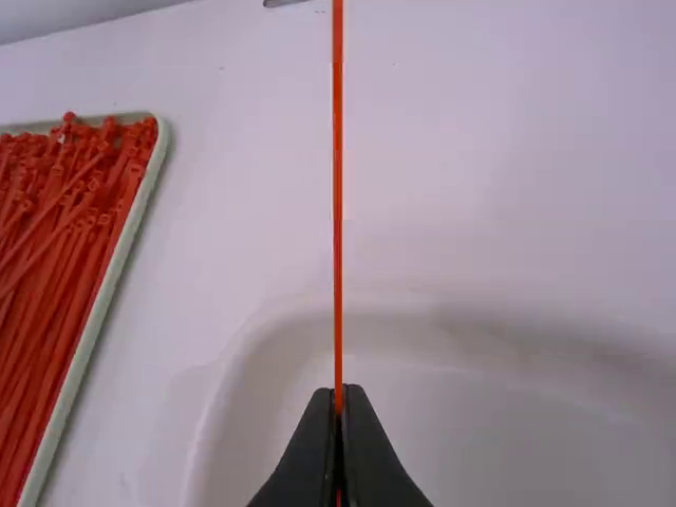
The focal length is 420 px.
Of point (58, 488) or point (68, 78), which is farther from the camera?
point (68, 78)

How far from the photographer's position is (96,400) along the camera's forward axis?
24.7 cm

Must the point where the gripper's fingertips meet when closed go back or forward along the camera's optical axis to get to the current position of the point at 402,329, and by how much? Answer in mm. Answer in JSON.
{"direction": "forward", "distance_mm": 88}

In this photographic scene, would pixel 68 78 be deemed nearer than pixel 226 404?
No

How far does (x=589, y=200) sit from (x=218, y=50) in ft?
0.965

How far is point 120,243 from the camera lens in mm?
269

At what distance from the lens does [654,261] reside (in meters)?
0.172

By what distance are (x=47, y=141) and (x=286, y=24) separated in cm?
22.9

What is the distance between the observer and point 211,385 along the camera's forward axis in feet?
0.580

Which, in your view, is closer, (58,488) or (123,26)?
(58,488)

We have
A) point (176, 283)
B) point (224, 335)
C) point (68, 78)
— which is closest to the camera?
point (224, 335)

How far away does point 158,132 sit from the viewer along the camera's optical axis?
299 millimetres

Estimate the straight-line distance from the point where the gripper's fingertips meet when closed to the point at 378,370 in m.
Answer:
0.102

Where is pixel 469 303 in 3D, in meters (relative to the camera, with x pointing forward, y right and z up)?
(0.159, 0.050, -0.017)

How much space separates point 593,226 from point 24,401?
0.330m

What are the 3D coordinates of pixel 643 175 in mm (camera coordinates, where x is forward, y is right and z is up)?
(185, 138, 37)

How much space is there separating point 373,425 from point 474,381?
0.389 feet

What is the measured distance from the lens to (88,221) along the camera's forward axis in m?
0.278

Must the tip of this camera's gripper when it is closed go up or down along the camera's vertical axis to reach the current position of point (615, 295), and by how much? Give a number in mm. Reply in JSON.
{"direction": "up", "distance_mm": 19}

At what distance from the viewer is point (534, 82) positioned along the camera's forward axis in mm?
222

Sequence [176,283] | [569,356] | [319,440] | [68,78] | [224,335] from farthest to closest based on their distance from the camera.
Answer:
1. [68,78]
2. [176,283]
3. [224,335]
4. [569,356]
5. [319,440]

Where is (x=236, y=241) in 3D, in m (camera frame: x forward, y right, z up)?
(0.254, -0.063, 0.010)

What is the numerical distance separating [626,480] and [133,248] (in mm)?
292

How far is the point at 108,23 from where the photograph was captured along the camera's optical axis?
41.5 cm

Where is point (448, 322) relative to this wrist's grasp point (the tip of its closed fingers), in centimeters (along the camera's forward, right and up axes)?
(7.6, 4.4, 0.8)

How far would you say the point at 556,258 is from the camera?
0.610ft

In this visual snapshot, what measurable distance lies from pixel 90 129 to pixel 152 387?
22.3 cm
